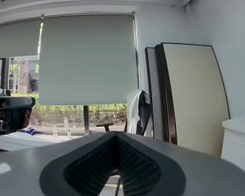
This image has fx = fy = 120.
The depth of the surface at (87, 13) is 179.3 centimeters.
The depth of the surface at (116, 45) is 195.5 centimeters.
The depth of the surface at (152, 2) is 176.1 centimeters.
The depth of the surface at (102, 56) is 194.1 centimeters.
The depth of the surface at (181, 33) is 187.6 centimeters.
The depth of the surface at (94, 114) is 211.9 centimeters.
